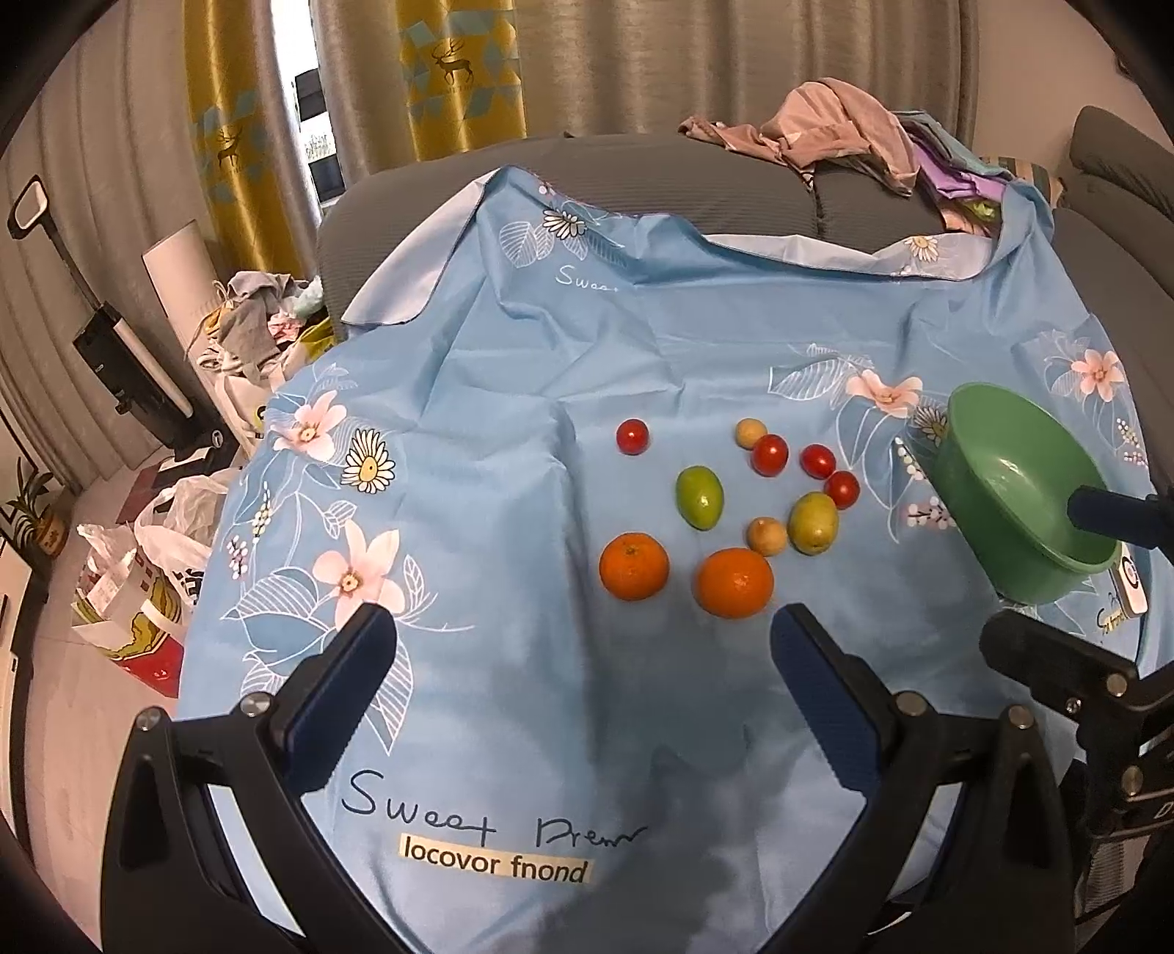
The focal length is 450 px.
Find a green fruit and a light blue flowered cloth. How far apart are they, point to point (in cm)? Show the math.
Green fruit: pixel (698, 488), depth ≈ 29.9 cm
Light blue flowered cloth: pixel (569, 770), depth ≈ 20.3 cm
Difference across the image ≈ 17.1 cm
Depth difference = 29.9 − 20.3 = 9.6 cm
Total distance = √(difference across the image² + depth difference²) = √(17.1² + 9.6²) = 19.6 cm
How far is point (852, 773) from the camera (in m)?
0.06
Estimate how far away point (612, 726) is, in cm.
22.0
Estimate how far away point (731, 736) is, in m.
0.21
